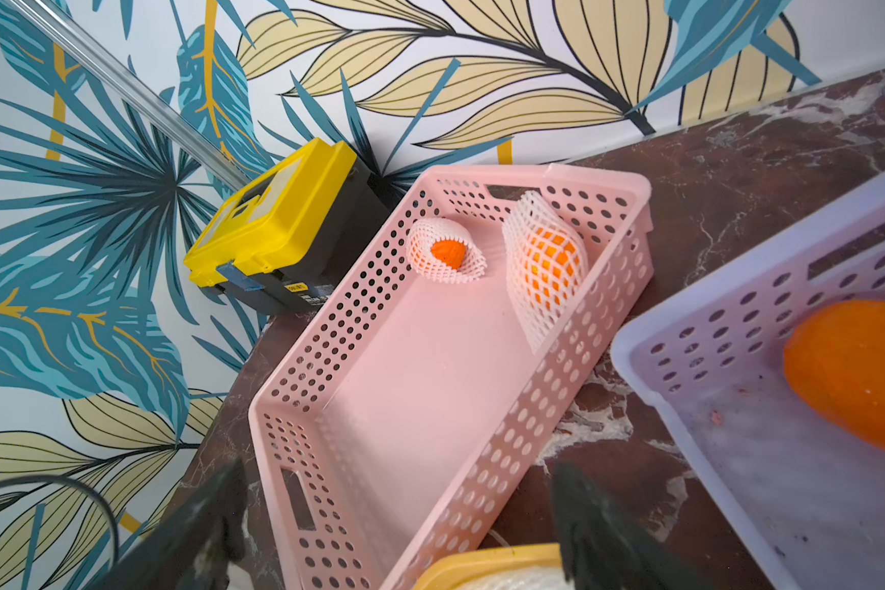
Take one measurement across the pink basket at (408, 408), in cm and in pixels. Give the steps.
Actual size ≈ 25.7 cm
Edges: (332, 295), (547, 438)
Size in pixels = sqrt((547 - 332)^2 + (438 - 295)^2) = 258 px
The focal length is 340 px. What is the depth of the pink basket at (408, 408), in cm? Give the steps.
Depth = focal length * actual size / size in pixels = 340 * 25.7 / 258 = 33.9 cm
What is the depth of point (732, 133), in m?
0.289
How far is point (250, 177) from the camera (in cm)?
72.4
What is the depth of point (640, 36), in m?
0.308
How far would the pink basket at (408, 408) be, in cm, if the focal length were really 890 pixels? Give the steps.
Depth = focal length * actual size / size in pixels = 890 * 25.7 / 258 = 88.7 cm
